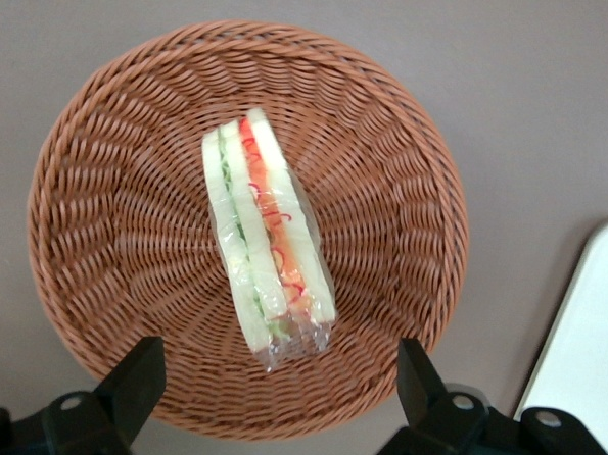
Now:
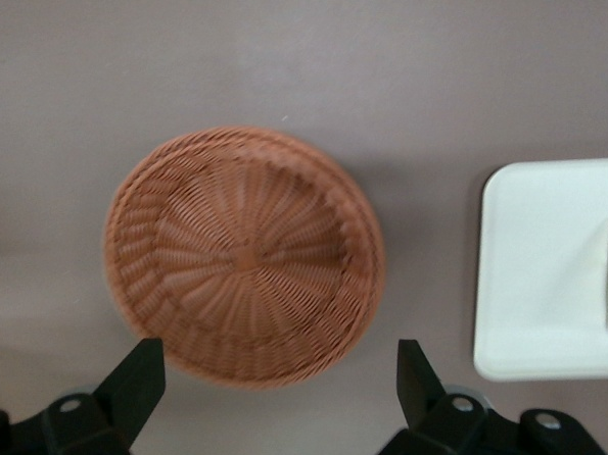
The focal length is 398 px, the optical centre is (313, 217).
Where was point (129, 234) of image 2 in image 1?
[87, 154]
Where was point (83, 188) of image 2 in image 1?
[33, 68]
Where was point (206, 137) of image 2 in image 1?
[267, 37]
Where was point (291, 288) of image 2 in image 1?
hidden
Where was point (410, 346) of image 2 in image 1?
on the gripper
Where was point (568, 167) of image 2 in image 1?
out of view
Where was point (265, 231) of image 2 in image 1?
hidden
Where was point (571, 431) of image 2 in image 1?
on the gripper
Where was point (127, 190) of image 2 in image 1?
[110, 80]
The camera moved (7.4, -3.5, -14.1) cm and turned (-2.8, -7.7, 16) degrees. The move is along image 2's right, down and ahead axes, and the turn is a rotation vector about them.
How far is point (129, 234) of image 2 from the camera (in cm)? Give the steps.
Match in image 1: (87, 154)
Lens distortion: small
Without the rotation = (87, 154) rotated by (2.8, 7.7, -16) degrees = (141, 193)
Disparity in y = 193 - 234 = -41 px
Pixels from centre = 193 - 217 = -24 px
Depth = (focal length * move down - pixels from centre * move ahead) / disparity = (398 * (-3.5) - (-24) * (-14.1)) / (-41) = (-1393 - 338.4) / (-41) = -1731.4 / (-41) = 42.2 cm
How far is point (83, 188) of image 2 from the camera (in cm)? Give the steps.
Match in image 1: (33, 68)
Lens distortion: small
Without the rotation = (33, 68) rotated by (2.8, 7.7, -16) degrees = (73, 130)
Disparity in y = 130 - 188 = -58 px
Pixels from centre = 130 - 217 = -87 px
Depth = (focal length * move down - pixels from centre * move ahead) / disparity = (398 * (-3.5) - (-87) * (-14.1)) / (-58) = (-1393 - 1226.7) / (-58) = -2619.7 / (-58) = 45.2 cm
